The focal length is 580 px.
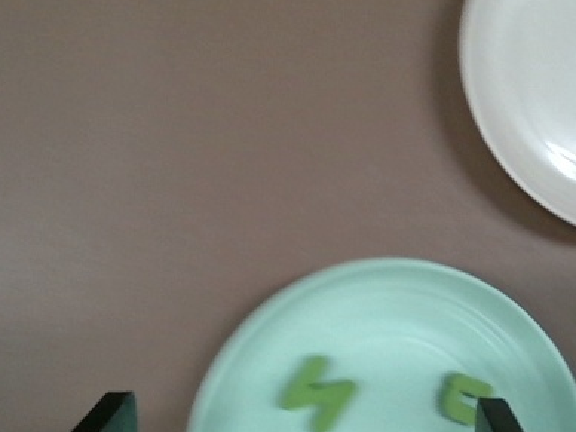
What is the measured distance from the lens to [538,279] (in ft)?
1.004

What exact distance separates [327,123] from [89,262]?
0.472ft

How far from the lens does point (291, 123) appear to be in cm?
31.5

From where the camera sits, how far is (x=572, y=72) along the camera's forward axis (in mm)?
316

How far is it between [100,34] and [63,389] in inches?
7.33

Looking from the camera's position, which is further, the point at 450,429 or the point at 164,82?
the point at 164,82

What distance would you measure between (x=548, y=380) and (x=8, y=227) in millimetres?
285

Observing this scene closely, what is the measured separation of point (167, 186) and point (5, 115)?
9.2 centimetres

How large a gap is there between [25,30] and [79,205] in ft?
0.328

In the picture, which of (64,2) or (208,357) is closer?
(208,357)

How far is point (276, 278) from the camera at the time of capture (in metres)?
0.306

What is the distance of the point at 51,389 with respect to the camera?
0.299m

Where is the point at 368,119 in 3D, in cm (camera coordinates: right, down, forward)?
(4.5, -5.4, 31.6)

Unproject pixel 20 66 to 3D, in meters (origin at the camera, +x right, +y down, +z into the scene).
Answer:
(-0.141, -0.080, 0.317)

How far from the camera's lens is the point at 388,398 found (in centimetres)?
29.4

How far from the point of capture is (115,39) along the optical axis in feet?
1.049

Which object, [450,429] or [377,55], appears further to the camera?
[377,55]

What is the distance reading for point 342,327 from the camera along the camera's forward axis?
296 millimetres

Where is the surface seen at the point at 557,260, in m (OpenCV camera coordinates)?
(0.150, 0.025, 0.307)

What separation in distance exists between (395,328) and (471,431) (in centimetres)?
6.6

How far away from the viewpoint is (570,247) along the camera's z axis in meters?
0.308
